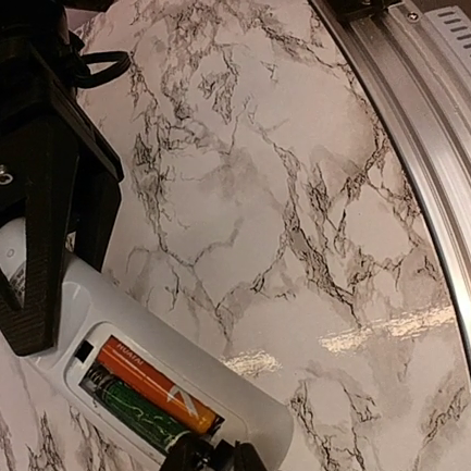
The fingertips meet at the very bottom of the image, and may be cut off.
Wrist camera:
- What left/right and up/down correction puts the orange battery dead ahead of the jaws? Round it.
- 2 cm left; 1 cm up.
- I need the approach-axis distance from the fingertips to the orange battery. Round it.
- 2 cm.
